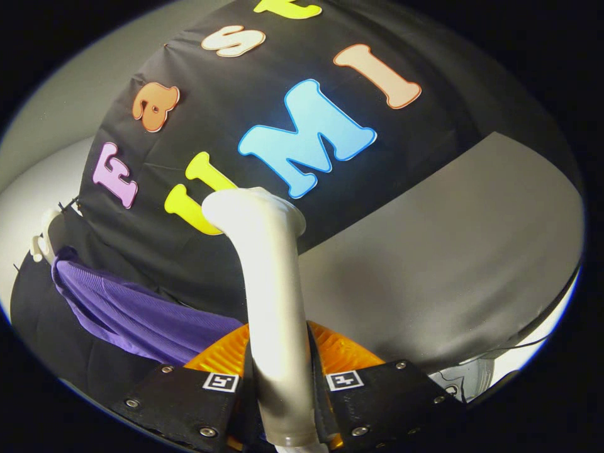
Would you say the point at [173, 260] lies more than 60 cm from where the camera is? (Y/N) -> Y.
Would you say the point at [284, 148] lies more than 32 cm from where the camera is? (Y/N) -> Y.
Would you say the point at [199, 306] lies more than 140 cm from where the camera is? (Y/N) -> N.
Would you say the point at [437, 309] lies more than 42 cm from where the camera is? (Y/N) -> N.
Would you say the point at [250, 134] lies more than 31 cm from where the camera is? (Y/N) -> Y.
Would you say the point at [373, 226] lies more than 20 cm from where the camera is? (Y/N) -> Y.
